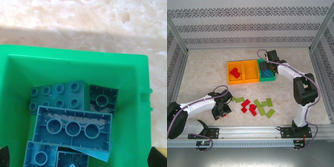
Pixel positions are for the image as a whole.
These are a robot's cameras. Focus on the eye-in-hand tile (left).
Operator: Give the distance from the end effector fingertips to the green container at [128, 115].
Robot: I'd put it at 5.9 centimetres.
